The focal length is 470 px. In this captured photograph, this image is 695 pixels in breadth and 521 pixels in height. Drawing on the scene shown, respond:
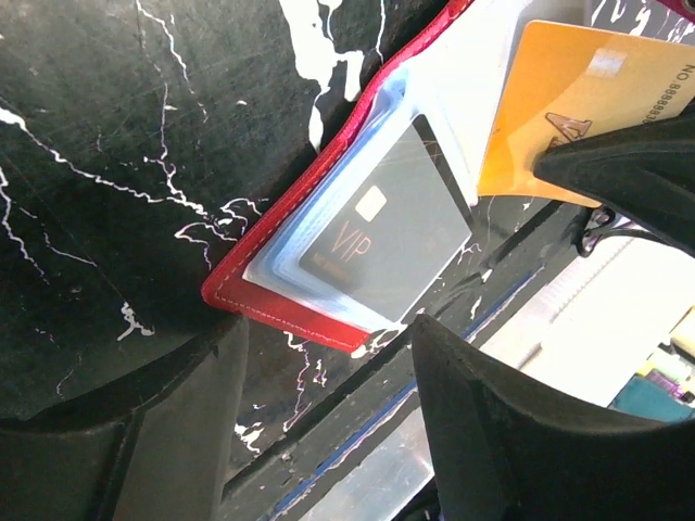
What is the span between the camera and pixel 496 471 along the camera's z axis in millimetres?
74

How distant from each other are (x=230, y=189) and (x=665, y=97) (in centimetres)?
13.6

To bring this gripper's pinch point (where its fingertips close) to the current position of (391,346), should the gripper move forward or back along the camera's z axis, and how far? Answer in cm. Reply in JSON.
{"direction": "forward", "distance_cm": 12.7}

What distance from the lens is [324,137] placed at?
12.7 cm

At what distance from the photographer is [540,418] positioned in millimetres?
65

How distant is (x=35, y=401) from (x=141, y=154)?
2.68 inches

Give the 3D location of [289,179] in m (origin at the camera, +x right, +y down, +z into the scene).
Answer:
(-0.016, -0.022, 0.128)

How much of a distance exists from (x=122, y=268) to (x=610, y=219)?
39.4 cm

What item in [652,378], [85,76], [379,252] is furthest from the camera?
[652,378]

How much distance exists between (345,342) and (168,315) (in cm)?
9.1

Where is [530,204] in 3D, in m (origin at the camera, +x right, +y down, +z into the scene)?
(0.109, -0.033, 0.284)

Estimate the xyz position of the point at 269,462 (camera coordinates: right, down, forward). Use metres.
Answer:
(-0.042, 0.110, 0.252)

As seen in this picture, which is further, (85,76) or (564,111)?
(564,111)

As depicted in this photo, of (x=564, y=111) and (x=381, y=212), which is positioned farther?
(x=564, y=111)

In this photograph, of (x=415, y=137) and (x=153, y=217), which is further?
(x=415, y=137)

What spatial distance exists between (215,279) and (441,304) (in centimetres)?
18.2

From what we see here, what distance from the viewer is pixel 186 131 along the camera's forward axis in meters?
0.10

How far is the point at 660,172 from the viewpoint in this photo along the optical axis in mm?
162

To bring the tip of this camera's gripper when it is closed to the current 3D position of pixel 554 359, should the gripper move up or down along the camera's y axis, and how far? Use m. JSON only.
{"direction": "down", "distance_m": 0.123}

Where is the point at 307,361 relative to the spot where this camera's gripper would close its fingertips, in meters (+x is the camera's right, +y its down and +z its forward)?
(-0.010, 0.025, 0.052)

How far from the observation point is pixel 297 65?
0.11 m

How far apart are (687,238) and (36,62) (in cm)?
20.2

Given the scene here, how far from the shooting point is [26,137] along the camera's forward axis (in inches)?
3.04

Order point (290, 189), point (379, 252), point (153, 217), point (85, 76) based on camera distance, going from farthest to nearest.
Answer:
point (379, 252) > point (290, 189) > point (153, 217) > point (85, 76)

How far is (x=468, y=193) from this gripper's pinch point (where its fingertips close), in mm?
77

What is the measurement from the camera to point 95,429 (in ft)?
0.19

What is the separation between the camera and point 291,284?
0.452 feet
